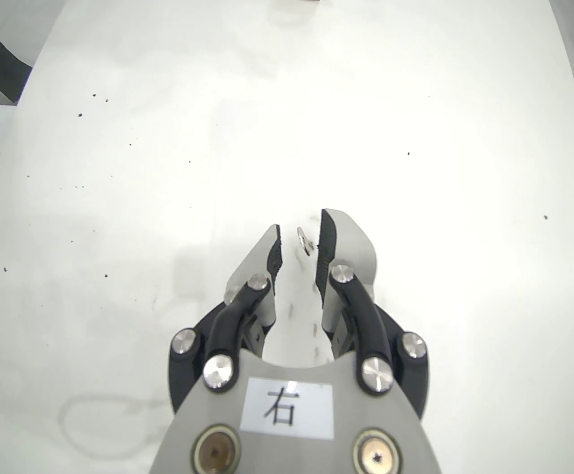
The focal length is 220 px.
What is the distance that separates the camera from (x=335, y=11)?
7.83 inches

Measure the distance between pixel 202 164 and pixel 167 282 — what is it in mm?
94

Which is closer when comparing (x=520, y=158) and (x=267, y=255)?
(x=267, y=255)

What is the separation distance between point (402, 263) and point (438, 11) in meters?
0.276

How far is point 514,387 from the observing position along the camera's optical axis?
159 mm

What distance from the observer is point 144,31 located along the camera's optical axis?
0.183 meters

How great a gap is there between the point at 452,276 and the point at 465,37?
0.823 feet

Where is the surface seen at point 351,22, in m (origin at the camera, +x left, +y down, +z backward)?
(-0.057, -0.199, -0.198)

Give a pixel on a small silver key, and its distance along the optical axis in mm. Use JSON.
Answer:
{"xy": [305, 243], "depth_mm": 161}

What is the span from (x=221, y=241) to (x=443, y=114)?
0.733ft

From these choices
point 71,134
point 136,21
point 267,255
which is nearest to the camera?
point 267,255

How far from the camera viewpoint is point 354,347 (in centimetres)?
6.6

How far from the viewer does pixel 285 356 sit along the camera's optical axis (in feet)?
0.487

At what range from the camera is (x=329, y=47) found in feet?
0.628

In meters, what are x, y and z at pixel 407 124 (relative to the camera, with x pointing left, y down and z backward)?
(-0.101, -0.089, -0.184)

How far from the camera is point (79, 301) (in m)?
0.144

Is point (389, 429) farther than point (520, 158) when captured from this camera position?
No

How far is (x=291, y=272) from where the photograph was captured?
0.517ft
